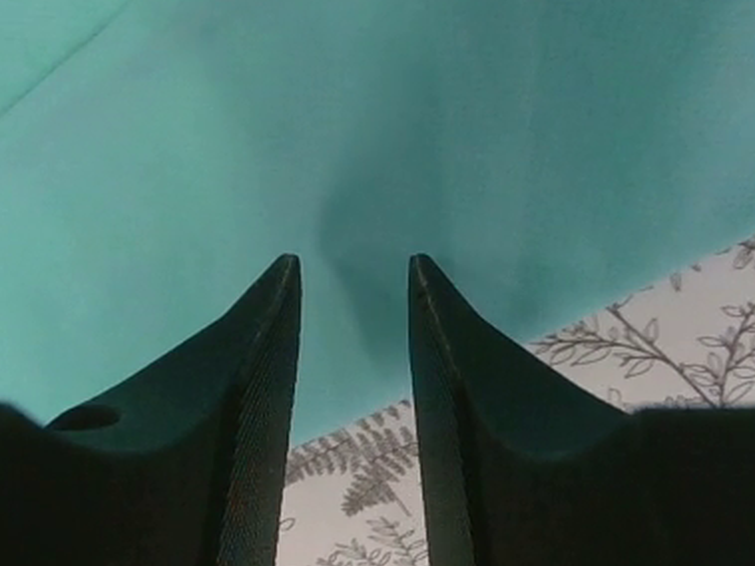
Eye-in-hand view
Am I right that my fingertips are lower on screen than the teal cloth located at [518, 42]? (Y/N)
Y
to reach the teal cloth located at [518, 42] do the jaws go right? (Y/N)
Y
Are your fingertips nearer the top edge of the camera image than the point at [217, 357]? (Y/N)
Y
